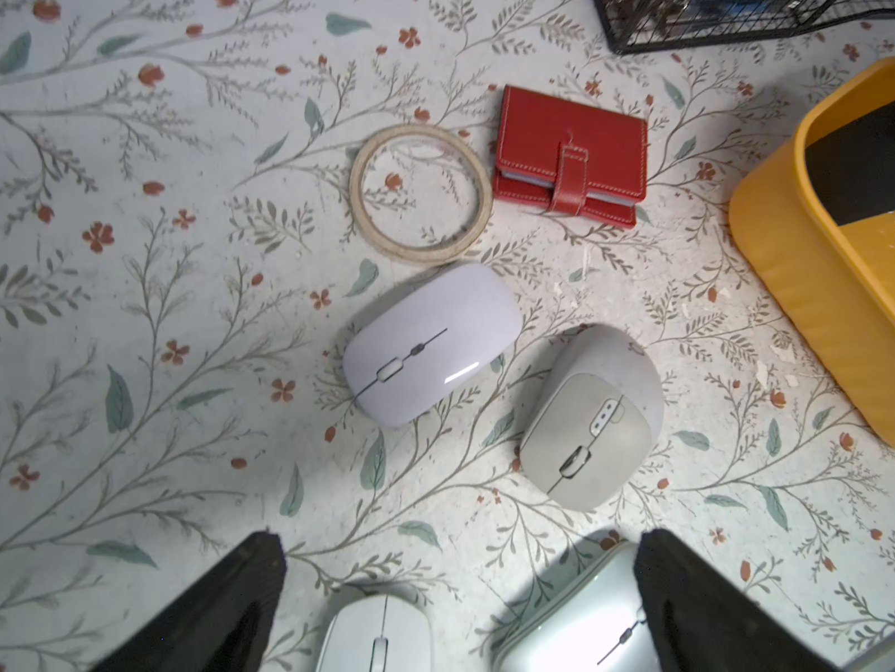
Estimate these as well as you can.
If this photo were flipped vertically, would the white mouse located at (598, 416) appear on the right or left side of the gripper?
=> right
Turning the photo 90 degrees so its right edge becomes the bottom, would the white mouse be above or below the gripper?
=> below
